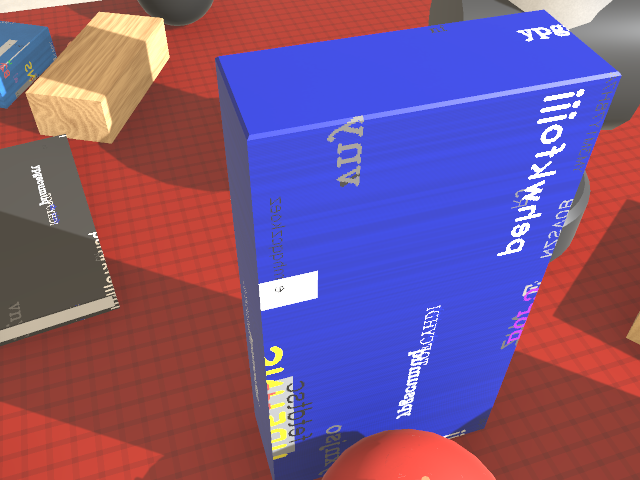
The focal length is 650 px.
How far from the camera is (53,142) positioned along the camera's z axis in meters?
0.408

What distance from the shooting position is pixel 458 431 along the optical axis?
27.9cm

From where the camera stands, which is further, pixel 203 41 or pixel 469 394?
pixel 203 41

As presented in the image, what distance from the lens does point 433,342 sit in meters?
0.222

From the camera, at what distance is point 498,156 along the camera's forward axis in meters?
0.167

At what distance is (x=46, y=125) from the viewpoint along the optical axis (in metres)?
0.427

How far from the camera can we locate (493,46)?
6.62 inches

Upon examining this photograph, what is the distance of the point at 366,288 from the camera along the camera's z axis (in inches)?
7.44

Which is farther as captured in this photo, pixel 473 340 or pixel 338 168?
pixel 473 340

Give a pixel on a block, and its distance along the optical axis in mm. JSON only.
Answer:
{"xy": [99, 77], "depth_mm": 424}

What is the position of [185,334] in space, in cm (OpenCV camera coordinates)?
(-6.6, 4.7, 32.0)

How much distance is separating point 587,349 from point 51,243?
0.920 feet

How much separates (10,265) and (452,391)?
0.232 metres

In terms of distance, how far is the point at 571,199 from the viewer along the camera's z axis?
0.189 meters

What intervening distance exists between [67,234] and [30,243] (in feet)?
0.063

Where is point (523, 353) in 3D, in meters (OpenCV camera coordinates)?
(0.099, 0.055, 0.315)

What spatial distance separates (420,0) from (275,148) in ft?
1.607

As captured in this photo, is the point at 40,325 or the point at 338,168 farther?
the point at 40,325
